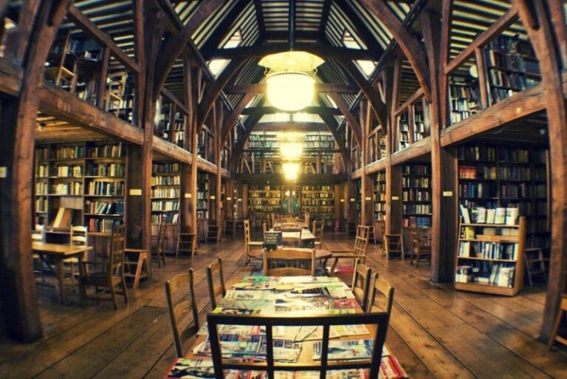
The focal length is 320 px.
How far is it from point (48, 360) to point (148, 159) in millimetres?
3378

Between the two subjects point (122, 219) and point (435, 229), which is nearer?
point (435, 229)

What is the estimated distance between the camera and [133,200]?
5.22m

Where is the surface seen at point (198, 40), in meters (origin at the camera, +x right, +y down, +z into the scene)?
(-2.04, -3.60, 7.75)

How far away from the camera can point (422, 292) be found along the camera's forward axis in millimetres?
4559

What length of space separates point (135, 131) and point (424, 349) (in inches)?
186

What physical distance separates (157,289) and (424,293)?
3826mm

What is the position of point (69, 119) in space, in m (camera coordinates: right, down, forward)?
(-2.42, -0.79, 3.63)

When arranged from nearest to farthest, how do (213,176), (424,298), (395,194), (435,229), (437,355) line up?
(437,355), (424,298), (435,229), (395,194), (213,176)

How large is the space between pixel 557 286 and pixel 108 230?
689cm

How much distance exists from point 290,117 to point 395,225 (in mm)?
10949

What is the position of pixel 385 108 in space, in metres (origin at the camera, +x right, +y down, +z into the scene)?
(2.55, -2.02, 8.07)

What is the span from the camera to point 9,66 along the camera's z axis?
2.66m

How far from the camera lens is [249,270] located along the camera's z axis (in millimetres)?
6031

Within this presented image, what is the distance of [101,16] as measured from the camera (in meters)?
5.86

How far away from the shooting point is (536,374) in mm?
2383

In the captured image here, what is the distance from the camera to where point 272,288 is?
2205 millimetres

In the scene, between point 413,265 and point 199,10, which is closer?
point 199,10

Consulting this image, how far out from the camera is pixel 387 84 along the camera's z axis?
25.7 ft

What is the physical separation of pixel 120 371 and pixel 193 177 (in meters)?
5.84

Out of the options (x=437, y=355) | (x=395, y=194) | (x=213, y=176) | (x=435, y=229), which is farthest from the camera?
(x=213, y=176)

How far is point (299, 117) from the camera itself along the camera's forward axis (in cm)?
1788

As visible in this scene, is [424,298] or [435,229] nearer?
[424,298]
